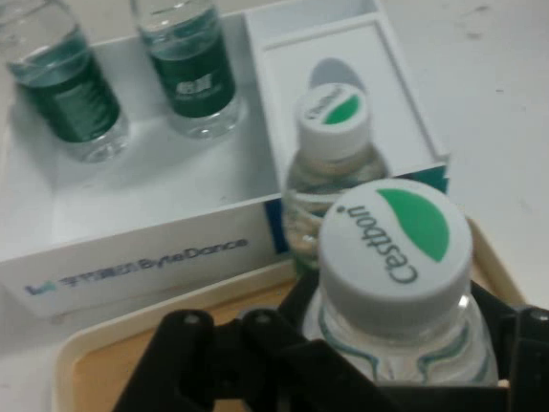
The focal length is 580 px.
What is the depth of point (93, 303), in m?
0.418
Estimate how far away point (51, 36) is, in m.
0.409
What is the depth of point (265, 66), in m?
0.443
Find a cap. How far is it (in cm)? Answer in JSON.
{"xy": [397, 241], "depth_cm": 13.7}
